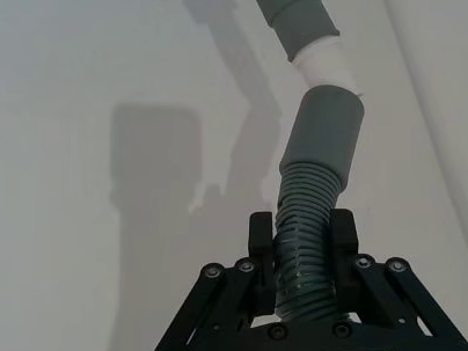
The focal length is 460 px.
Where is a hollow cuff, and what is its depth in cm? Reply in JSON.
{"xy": [327, 133], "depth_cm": 17.1}
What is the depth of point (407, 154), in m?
0.340
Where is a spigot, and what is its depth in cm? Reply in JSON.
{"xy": [328, 64], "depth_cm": 18.2}
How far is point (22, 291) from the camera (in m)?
0.198
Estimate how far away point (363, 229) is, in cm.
29.7
